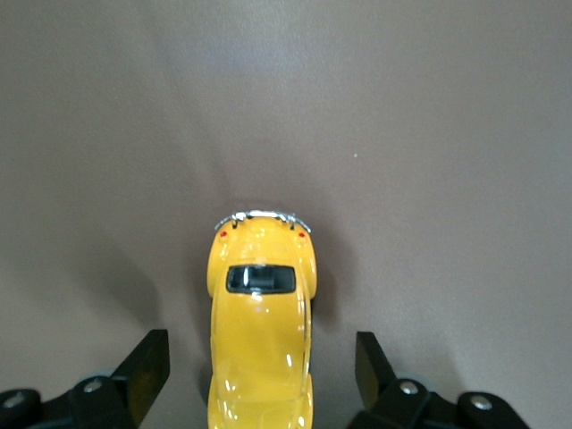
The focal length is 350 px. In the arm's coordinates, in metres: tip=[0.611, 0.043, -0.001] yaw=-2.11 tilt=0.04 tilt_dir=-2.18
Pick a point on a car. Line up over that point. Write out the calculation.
Car: pixel (260, 332)
Where the gripper would land: (265, 341)
Gap right in the image ≈ -0.001 m
Gap up in the image ≈ 0.019 m
Image right, in the arm's axes = (cos(yaw), sin(yaw)) = (cos(-2.11), sin(-2.11)) = (-0.513, -0.858)
Image up, in the arm's axes = (-sin(yaw), cos(yaw)) = (0.858, -0.513)
Move = gap right · image right + gap up · image up = -0.001 · (-0.513, -0.858) + 0.019 · (0.858, -0.513) = (0.017, -0.009) m
Goal = tip + move = (0.611, 0.043) + (0.017, -0.009) = (0.628, 0.034) m
Distance to move = √(0.017² + (-0.009)²) = 0.019 m
Lined up before the move (within 0.02 m)? 0.019 < 0.02, so yes
